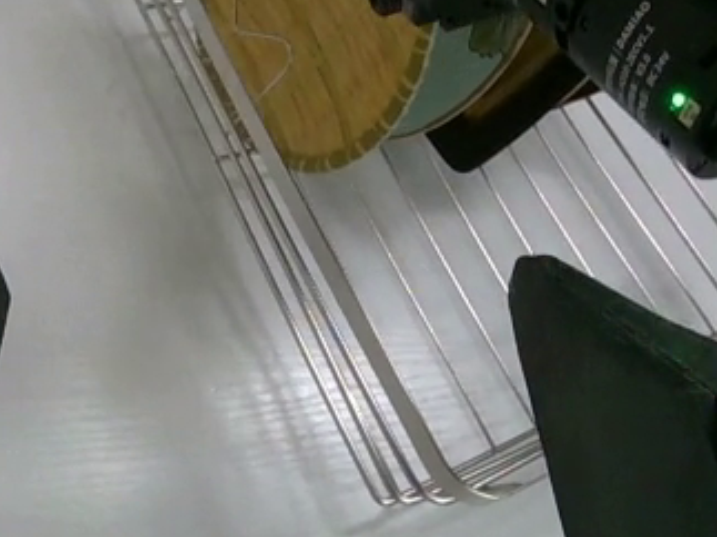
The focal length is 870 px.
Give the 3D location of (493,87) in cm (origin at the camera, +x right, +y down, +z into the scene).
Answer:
(7.4, -9.9, 47.5)

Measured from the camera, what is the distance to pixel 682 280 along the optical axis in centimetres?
58.0

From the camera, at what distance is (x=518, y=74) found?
0.47 metres

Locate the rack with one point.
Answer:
[391, 404]

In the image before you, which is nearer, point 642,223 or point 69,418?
point 69,418

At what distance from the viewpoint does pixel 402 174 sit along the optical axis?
53.2cm

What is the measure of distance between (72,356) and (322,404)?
0.12m

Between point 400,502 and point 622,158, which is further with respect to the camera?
point 622,158

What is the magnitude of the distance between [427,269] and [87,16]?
0.25 m

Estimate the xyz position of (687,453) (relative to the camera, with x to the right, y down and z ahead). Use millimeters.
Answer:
(33, 18, 93)

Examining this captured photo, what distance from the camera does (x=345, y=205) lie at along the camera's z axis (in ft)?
1.65

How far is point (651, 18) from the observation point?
21.8cm

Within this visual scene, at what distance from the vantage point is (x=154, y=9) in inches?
20.19

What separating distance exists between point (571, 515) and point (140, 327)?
1.055ft

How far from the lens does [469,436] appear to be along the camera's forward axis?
1.534 ft

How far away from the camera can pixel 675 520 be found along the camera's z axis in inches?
3.79

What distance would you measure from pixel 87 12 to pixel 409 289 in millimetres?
249

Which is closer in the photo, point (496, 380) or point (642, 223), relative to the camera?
point (496, 380)
